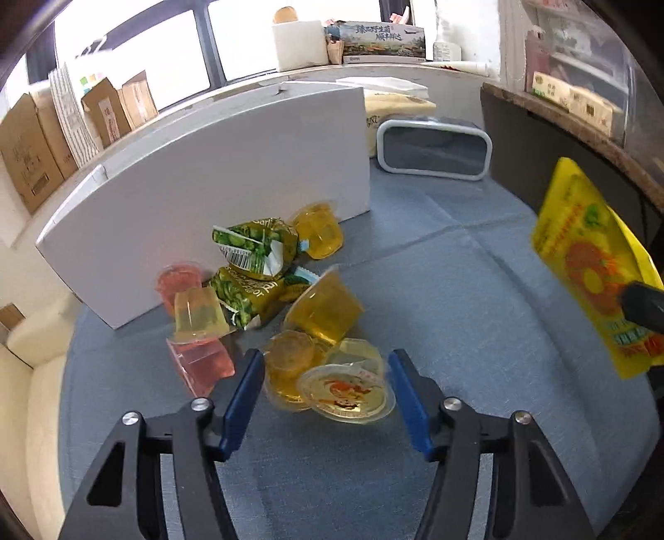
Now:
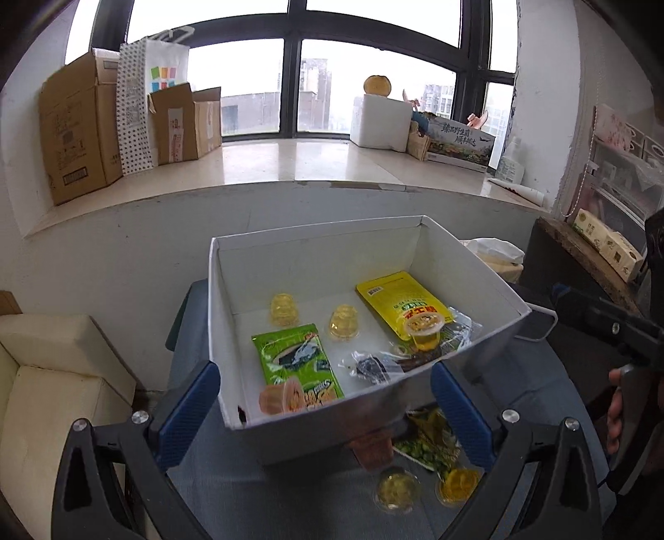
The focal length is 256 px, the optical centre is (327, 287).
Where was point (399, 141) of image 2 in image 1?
[317, 55]
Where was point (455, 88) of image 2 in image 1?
[380, 3]
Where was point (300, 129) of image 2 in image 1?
[230, 78]
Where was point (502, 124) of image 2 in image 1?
[431, 16]
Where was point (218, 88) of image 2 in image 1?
[143, 71]
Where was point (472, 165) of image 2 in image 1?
[405, 59]
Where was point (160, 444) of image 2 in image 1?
on the gripper
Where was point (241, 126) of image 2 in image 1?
[176, 94]
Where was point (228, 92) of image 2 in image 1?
[156, 71]
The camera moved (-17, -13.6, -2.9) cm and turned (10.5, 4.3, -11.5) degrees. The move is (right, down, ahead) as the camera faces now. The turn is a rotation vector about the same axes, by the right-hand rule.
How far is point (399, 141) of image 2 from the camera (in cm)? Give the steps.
Match in image 1: (317, 55)
Lens distortion: too large to triangulate
Depth by eye ~ 69.6 cm
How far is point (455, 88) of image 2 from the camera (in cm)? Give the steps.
Match in image 1: (380, 3)
Lens distortion: too large to triangulate
Depth by eye ~ 72.9 cm
